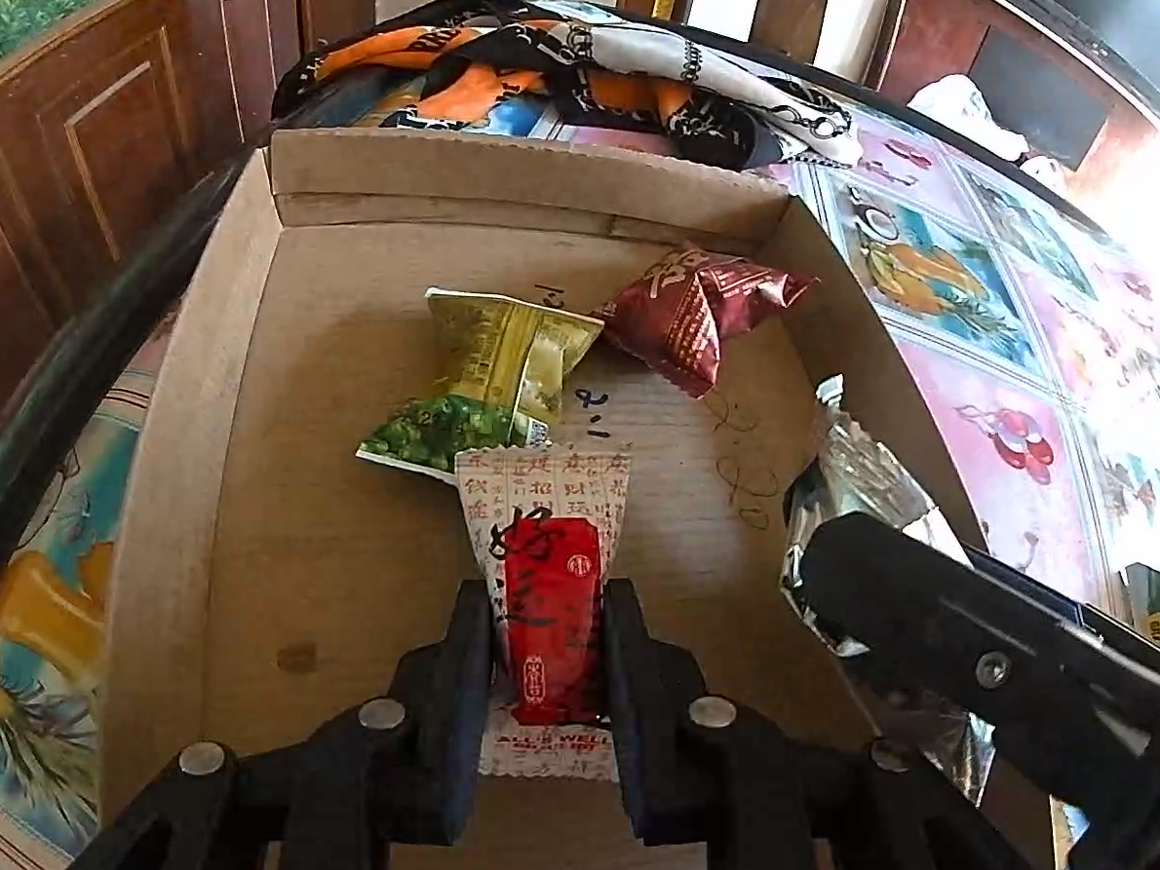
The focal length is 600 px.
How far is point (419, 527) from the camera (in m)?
0.146
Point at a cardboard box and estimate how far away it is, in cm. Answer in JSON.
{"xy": [282, 569], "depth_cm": 13.4}
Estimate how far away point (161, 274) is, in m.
0.192
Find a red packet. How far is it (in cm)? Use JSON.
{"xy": [552, 556], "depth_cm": 11.5}
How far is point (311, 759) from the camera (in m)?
0.067
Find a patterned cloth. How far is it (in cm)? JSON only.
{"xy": [482, 51], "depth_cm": 28.2}
